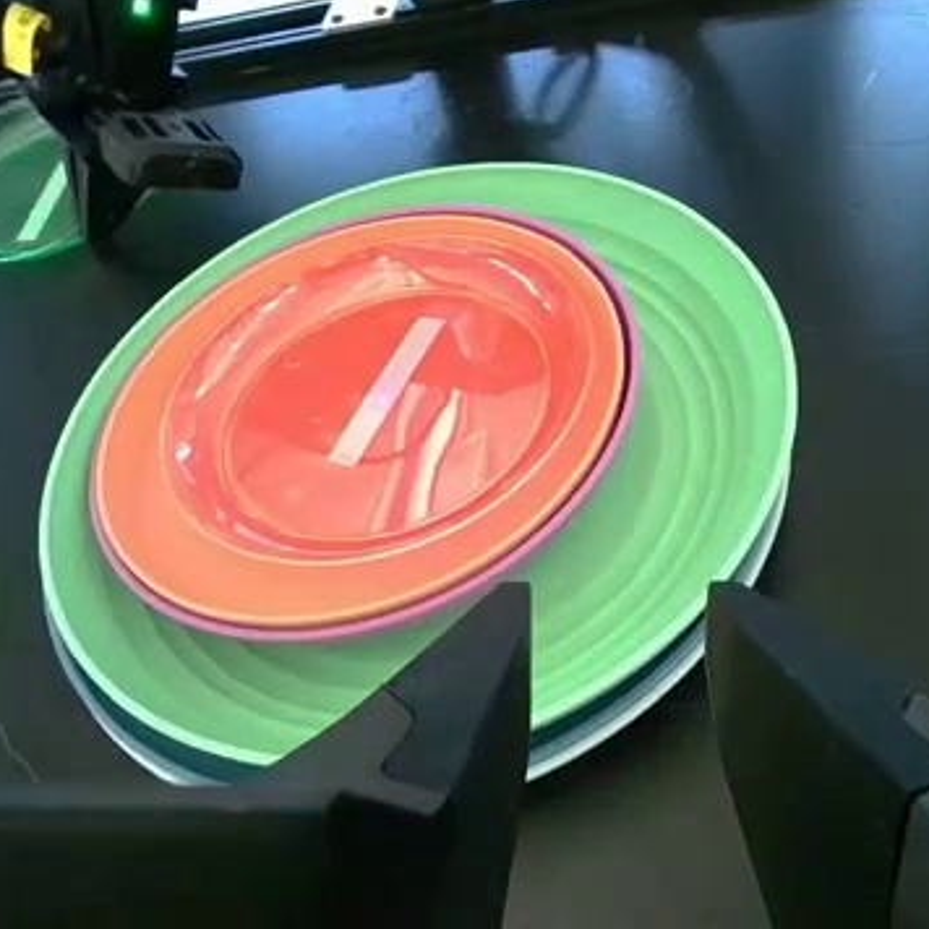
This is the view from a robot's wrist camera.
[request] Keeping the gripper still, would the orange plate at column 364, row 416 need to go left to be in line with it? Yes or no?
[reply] no
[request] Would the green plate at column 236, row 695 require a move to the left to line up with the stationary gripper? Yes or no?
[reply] no
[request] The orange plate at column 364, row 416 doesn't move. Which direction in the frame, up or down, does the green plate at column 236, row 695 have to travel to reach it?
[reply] up
